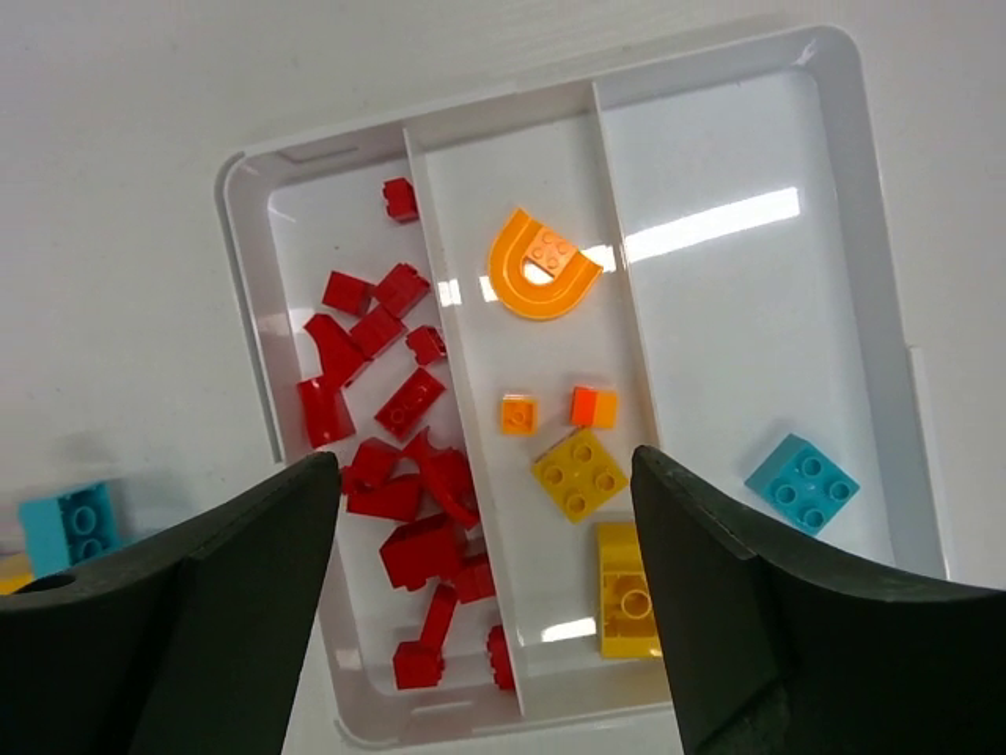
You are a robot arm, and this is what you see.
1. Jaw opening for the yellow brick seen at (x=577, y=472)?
3.1cm or so.
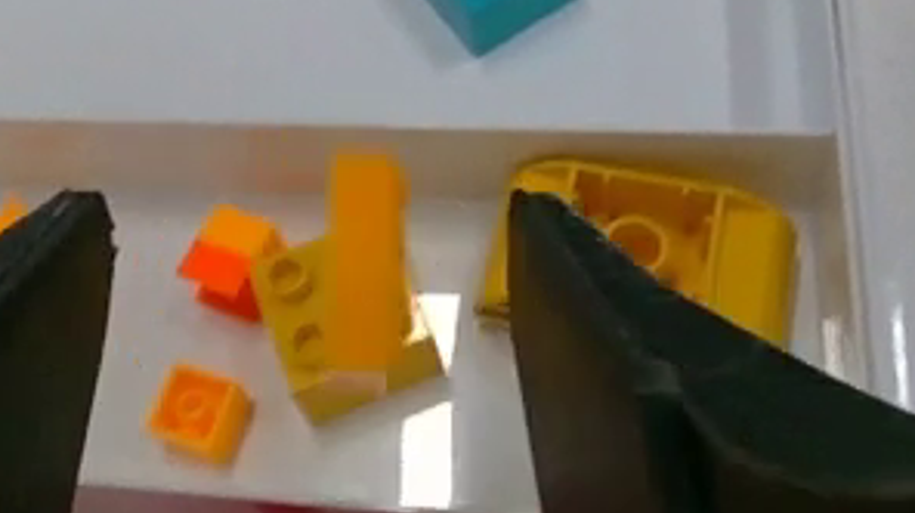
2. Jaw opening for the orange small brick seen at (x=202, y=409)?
1.9cm or so.
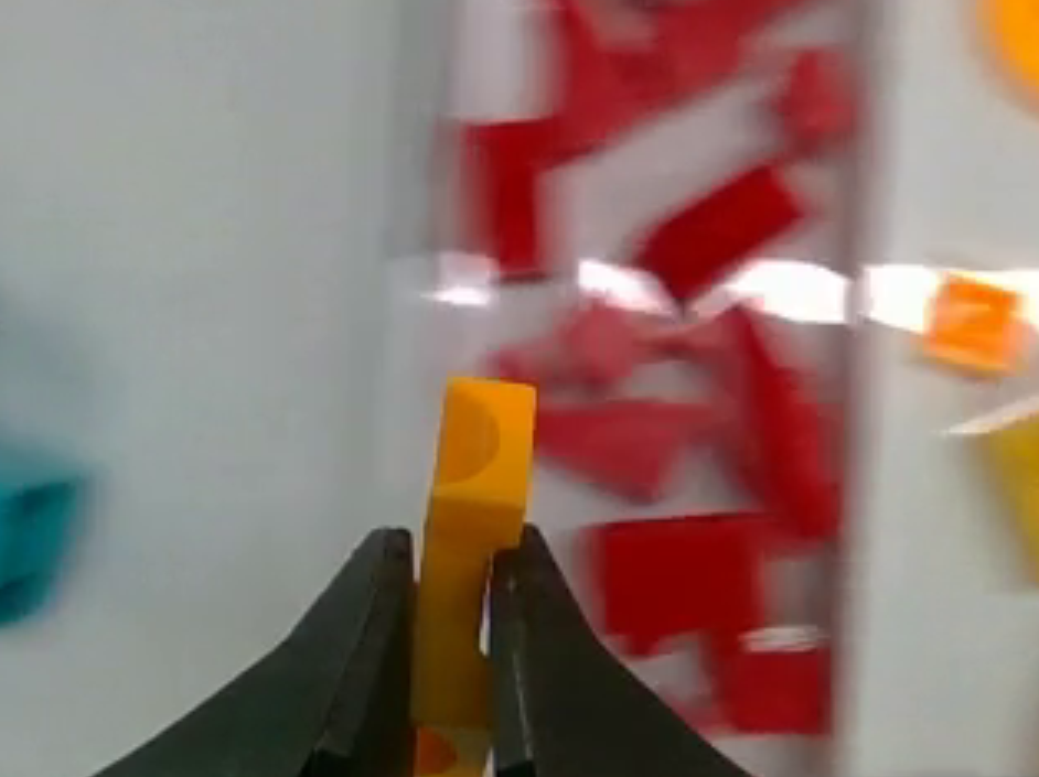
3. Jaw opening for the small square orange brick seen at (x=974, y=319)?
1.6cm or so.
